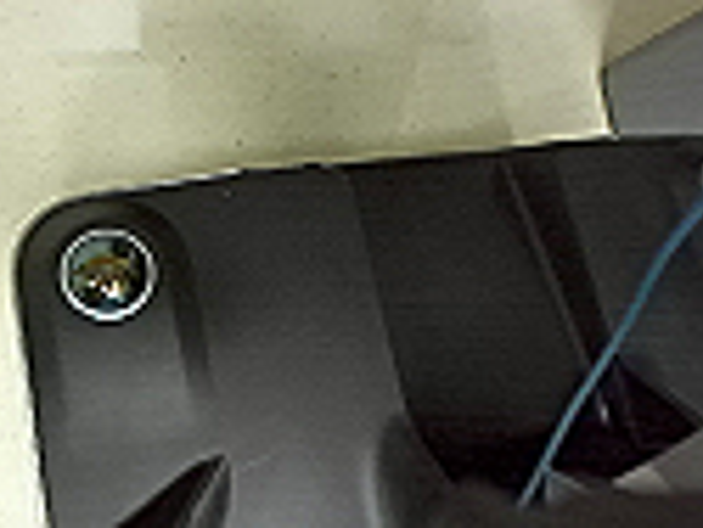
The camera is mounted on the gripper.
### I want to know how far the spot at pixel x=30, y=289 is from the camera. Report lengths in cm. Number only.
27.7

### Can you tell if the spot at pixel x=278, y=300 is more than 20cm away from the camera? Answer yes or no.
yes

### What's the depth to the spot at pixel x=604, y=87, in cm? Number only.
88.9

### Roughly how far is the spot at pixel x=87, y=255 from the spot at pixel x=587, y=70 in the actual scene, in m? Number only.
0.865

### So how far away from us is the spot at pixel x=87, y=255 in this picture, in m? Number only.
0.283

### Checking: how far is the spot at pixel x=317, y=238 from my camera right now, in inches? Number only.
13.8

